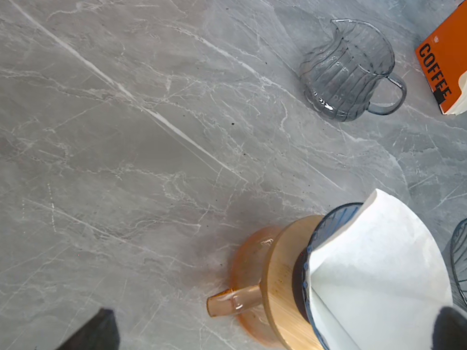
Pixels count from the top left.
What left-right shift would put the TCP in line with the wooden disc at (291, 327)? Right 11mm.
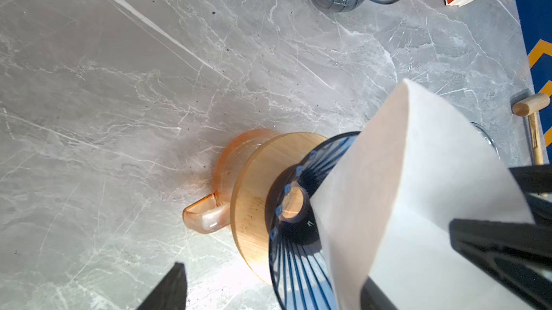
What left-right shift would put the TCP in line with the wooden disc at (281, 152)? Right 11mm.
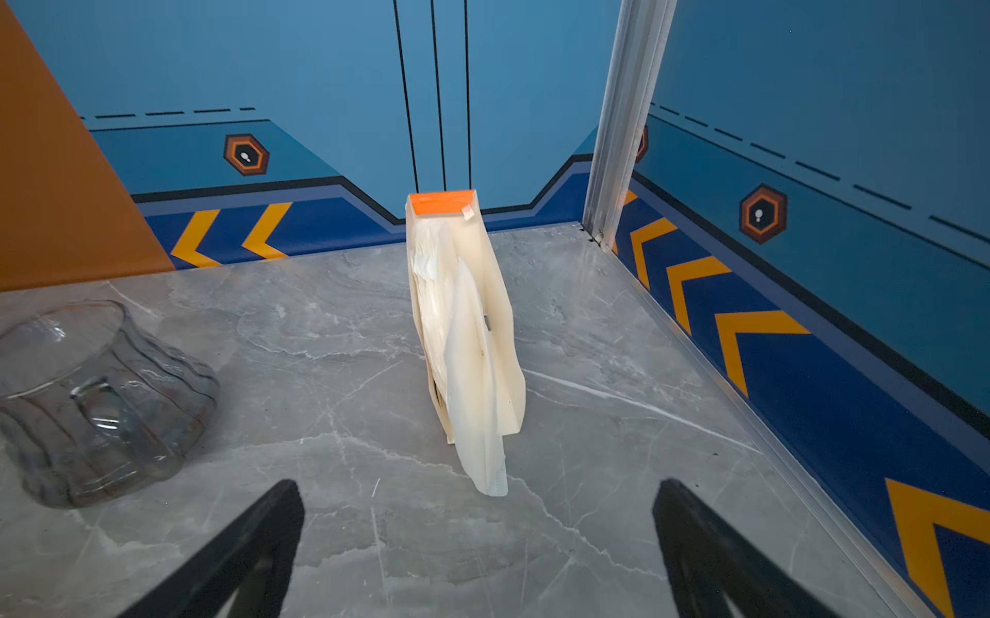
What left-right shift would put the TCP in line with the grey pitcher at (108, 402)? Left 206mm.
